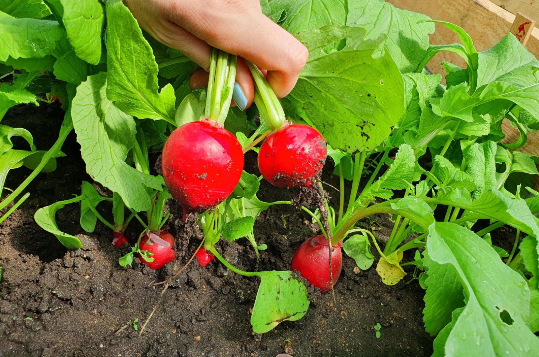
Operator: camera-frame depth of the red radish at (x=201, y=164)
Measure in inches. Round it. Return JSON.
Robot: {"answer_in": 9}
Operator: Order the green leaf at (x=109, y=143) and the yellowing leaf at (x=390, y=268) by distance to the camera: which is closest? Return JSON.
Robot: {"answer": "green leaf"}
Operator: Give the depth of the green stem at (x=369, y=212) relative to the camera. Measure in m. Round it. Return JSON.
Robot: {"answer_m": 0.29}
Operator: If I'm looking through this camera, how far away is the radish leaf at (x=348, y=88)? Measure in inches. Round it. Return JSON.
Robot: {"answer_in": 10}
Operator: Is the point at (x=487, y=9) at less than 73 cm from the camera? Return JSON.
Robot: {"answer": true}
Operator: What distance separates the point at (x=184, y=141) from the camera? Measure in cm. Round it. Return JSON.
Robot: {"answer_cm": 23}
